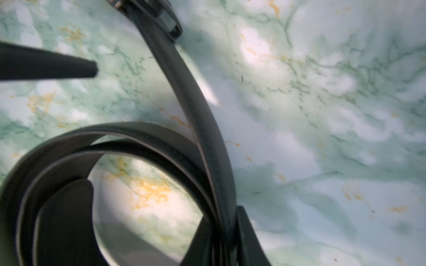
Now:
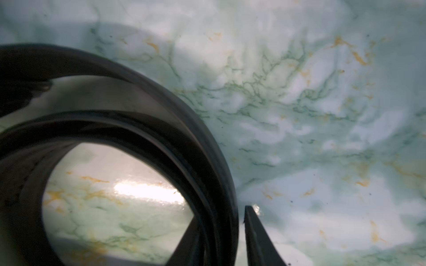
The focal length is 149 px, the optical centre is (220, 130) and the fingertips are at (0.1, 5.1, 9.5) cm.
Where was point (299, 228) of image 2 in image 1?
[372, 243]
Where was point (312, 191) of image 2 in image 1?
[403, 209]
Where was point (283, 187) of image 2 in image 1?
[367, 191]
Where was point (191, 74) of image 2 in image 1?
[304, 44]
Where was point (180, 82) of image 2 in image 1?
[290, 50]
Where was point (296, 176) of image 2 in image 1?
[388, 185]
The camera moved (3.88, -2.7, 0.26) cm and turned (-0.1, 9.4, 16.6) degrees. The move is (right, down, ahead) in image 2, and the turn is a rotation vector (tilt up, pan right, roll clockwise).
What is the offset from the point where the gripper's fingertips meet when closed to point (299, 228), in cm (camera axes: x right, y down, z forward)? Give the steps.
In image 1: (372, 243)
Lens distortion: small
Corrected for the turn = (372, 243) rotated by (0.1, -9.4, -16.6) degrees = (350, 188)
Parallax in x = 350 - 299 = 51 px
Pixels from centre = 350 - 220 = 130 px
Depth = (focal length * move right - pixels from centre * move ahead) / parallax = (149 * 3.88 - 130 * 0.26) / 51 = (578.12 - 33.8) / 51 = 544.32 / 51 = 10.7 cm
Right of the camera: about 5.6 cm
Down from the camera: about 6.6 cm
Offset = (right, down, depth) - fingertips = (5.6, 6.6, 10.7) - (0.1, 5.1, 9.5) = (5.5, 1.5, 1.2) cm
If I closed now, would that point be between the fingertips? no
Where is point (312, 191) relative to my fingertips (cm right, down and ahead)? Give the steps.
In image 1: (403, 209)
Lens distortion: small
Corrected for the turn = (403, 209) rotated by (0.1, -9.4, -16.6) degrees = (363, 152)
Parallax in x = 363 - 312 = 51 px
Pixels from centre = 363 - 220 = 143 px
Depth = (focal length * move right - pixels from centre * move ahead) / parallax = (149 * 3.88 - 143 * 0.26) / 51 = (578.12 - 37.18) / 51 = 540.94 / 51 = 10.6 cm
Right of the camera: about 6.5 cm
Down from the camera: about 4.0 cm
Offset = (right, down, depth) - fingertips = (6.5, 4.0, 10.6) - (0.1, 5.1, 9.5) = (6.4, -1.1, 1.1) cm
If I closed now, would that point be between the fingertips? no
